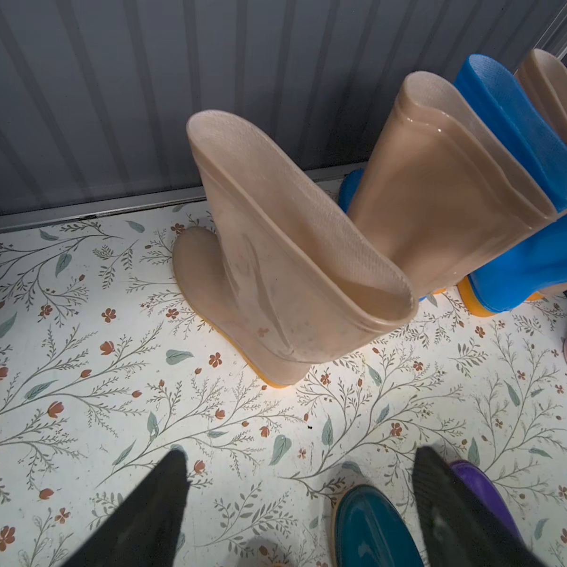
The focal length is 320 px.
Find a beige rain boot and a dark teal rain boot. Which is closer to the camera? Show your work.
Beige rain boot: at (447, 203), depth ≈ 27.0 cm
Dark teal rain boot: at (372, 538), depth ≈ 30.7 cm
Compare the depths: 27.0 < 30.7
Closer to the camera: beige rain boot
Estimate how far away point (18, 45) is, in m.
0.303
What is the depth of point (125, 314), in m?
0.397
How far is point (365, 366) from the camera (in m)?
0.432
